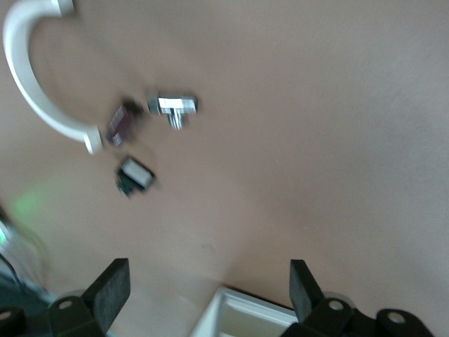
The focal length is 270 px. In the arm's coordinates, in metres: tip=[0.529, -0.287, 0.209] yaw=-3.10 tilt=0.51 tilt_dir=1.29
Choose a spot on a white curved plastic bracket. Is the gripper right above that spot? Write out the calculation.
White curved plastic bracket: at (23, 74)
Where the gripper would land: (247, 130)
Error right in the image: about -0.286 m
Error up in the image: about 0.065 m
Image right, in the arm's axes = (cos(yaw), sin(yaw)) = (cos(-3.10), sin(-3.10)) = (-0.999, -0.042)
Image up, in the arm's axes = (-sin(yaw), cos(yaw)) = (0.042, -0.999)
Move = error right * image right + error up * image up = -0.286 * (-0.999, -0.042) + 0.065 * (0.042, -0.999) = (0.288, -0.053) m
New position = tip + move = (0.529, -0.287) + (0.288, -0.053) = (0.817, -0.340) m
Distance to move = sqrt(0.288^2 + (-0.053)^2) = 0.293 m
Lined up (within 0.02 m)? 0.293 >= 0.02, so no
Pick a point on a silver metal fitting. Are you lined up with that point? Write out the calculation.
Silver metal fitting: at (173, 107)
Where the gripper would land: (247, 130)
Error right in the image: about -0.086 m
Error up in the image: about 0.035 m
Image right, in the arm's axes = (cos(yaw), sin(yaw)) = (cos(-3.10), sin(-3.10)) = (-0.999, -0.042)
Image up, in the arm's axes = (-sin(yaw), cos(yaw)) = (0.042, -0.999)
Move = error right * image right + error up * image up = -0.086 * (-0.999, -0.042) + 0.035 * (0.042, -0.999) = (0.087, -0.031) m
New position = tip + move = (0.529, -0.287) + (0.087, -0.031) = (0.616, -0.318) m
Distance to move = sqrt(0.087^2 + (-0.031)^2) = 0.092 m
Lined up (within 0.02 m)? 0.092 >= 0.02, so no
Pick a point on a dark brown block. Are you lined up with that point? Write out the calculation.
Dark brown block: at (120, 124)
Where the gripper would land: (247, 130)
Error right in the image: about -0.158 m
Error up in the image: about 0.010 m
Image right, in the arm's axes = (cos(yaw), sin(yaw)) = (cos(-3.10), sin(-3.10)) = (-0.999, -0.042)
Image up, in the arm's axes = (-sin(yaw), cos(yaw)) = (0.042, -0.999)
Move = error right * image right + error up * image up = -0.158 * (-0.999, -0.042) + 0.010 * (0.042, -0.999) = (0.158, -0.003) m
New position = tip + move = (0.529, -0.287) + (0.158, -0.003) = (0.687, -0.290) m
Distance to move = sqrt(0.158^2 + (-0.003)^2) = 0.158 m
Lined up (within 0.02 m)? 0.158 >= 0.02, so no
